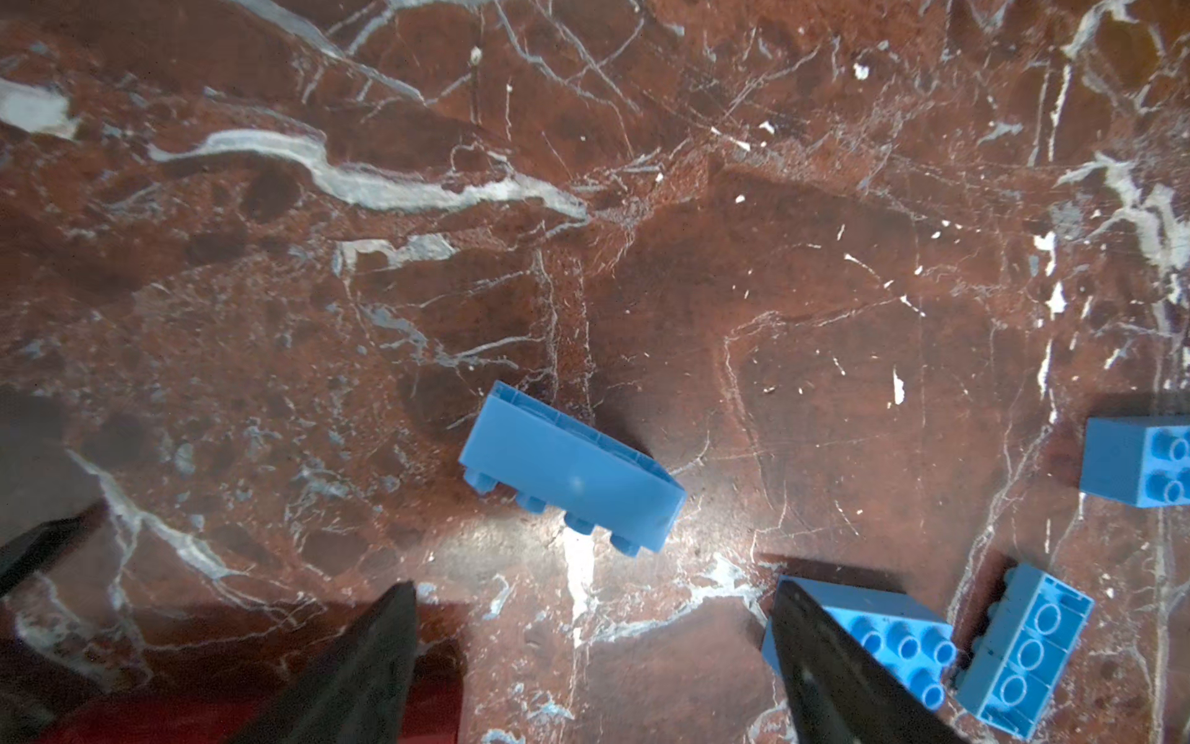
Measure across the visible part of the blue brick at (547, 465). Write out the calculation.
Physical span ≈ 6.3 cm
Edges: (472, 429), (672, 527)
Apparent span = √((672 − 472)² + (527 − 429)²) = 223 px
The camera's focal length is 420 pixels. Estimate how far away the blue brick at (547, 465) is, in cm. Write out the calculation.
Depth = focal length × physical span ÷ apparent span = 420 × 6.3 ÷ 223 = 11.9 cm
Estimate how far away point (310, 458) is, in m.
0.134
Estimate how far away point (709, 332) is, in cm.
15.3
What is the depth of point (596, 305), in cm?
14.5
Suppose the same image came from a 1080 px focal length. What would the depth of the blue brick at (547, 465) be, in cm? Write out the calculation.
Depth = focal length × physical span ÷ apparent span = 1080 × 6.3 ÷ 223 = 30.5 cm
